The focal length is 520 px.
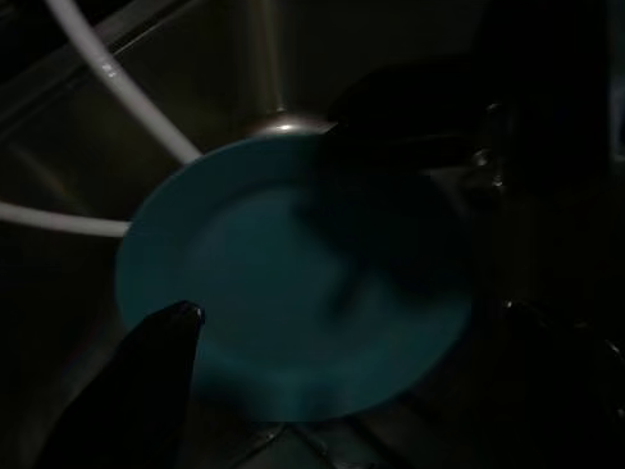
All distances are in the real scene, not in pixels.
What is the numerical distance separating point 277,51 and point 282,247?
27.4cm

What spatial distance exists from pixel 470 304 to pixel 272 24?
1.074 ft

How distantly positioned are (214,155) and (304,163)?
0.040 meters

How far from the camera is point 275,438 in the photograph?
33.0cm

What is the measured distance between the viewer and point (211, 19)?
17.43 inches

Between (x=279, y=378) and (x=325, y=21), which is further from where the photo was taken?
(x=325, y=21)

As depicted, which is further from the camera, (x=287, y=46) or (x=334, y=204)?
(x=287, y=46)

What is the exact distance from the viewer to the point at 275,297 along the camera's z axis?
0.867ft

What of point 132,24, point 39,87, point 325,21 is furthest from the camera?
point 325,21

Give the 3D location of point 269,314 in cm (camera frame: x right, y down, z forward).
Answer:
(-2.1, 4.0, 26.3)

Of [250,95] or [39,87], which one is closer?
[39,87]

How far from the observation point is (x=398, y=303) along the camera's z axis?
25.7 cm

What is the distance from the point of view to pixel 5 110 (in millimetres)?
287

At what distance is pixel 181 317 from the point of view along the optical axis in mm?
101

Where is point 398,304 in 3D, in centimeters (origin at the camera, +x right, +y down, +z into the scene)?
(4.2, 3.4, 25.7)

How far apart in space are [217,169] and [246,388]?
0.106 meters

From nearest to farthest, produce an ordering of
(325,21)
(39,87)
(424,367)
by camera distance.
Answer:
1. (424,367)
2. (39,87)
3. (325,21)

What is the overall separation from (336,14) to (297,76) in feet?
0.223

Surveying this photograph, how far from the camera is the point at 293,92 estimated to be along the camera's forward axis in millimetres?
495

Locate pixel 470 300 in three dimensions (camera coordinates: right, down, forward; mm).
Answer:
(74, 31, 245)

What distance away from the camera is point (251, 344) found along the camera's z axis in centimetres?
26.0

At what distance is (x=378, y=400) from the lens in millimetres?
240

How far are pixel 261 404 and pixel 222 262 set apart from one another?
71 mm
